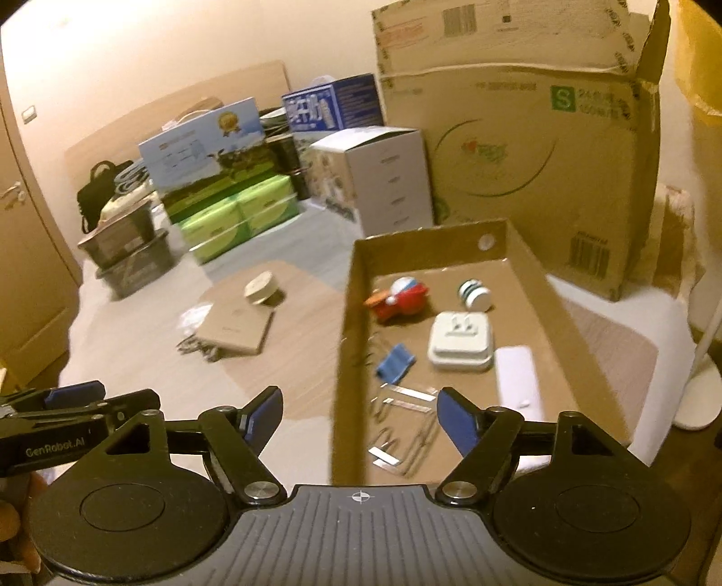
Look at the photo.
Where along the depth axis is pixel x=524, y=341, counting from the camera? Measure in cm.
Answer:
33.0 centimetres.
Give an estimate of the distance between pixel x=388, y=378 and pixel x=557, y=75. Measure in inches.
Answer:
14.4 inches.
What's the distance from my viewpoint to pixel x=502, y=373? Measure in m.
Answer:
0.299 metres.
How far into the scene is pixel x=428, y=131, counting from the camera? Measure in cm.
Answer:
43.8 centimetres.
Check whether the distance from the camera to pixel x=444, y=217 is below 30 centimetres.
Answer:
No.
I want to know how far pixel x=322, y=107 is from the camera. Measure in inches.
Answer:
20.5 inches.
